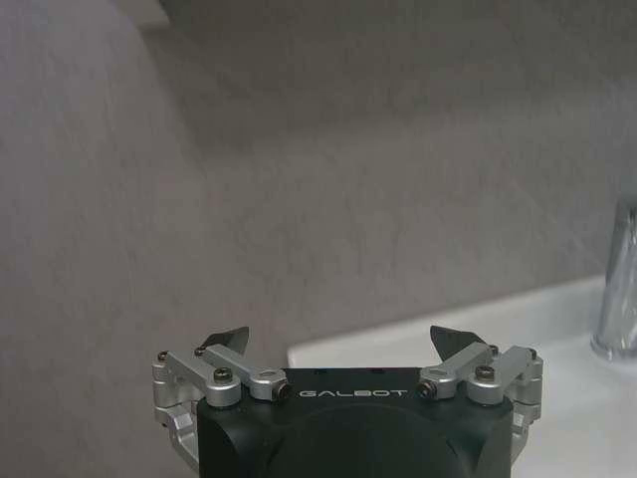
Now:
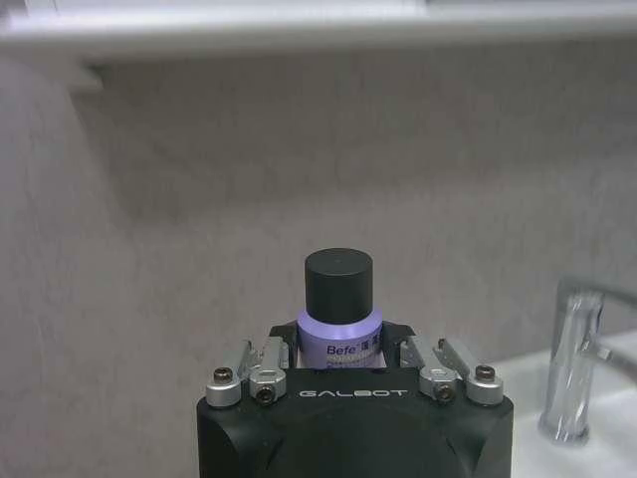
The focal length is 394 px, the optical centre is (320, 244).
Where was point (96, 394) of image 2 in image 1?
[177, 316]
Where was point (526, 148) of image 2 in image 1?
[584, 67]
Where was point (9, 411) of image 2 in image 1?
[106, 329]
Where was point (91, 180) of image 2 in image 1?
[163, 115]
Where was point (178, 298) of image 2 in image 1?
[246, 226]
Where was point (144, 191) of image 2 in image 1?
[212, 124]
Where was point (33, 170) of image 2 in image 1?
[112, 107]
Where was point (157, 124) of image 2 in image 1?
[221, 57]
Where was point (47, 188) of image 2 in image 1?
[125, 124]
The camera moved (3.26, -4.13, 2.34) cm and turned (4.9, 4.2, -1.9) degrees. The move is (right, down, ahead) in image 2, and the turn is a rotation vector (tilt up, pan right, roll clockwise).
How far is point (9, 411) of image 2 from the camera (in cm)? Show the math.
Same point in image 1: (106, 329)
Lens distortion: small
Without the rotation = (106, 329) rotated by (-4.9, -4.2, 1.9) degrees = (58, 362)
Disparity in x = 58 - 9 = 49 px
Pixels from centre = 58 - 320 = -262 px
Depth = (focal length · move right - pixels from centre · move ahead) / disparity = (394 · 3.26 - (-262) · 2.34) / 49 = (1284.44 - (-613.08)) / 49 = 1897.52 / 49 = 38.7 cm
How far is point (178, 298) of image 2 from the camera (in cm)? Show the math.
Same point in image 1: (246, 226)
Lens distortion: small
Without the rotation = (246, 226) rotated by (-4.9, -4.2, 1.9) degrees = (216, 257)
Disparity in y = 257 - 298 = -41 px
Pixels from centre = 257 - 244 = 13 px
Depth = (focal length · move down - pixels from centre · move ahead) / disparity = (394 · (-4.13) - 13 · 2.34) / (-41) = (-1627.22 - 30.42) / (-41) = -1657.64 / (-41) = 40.4 cm
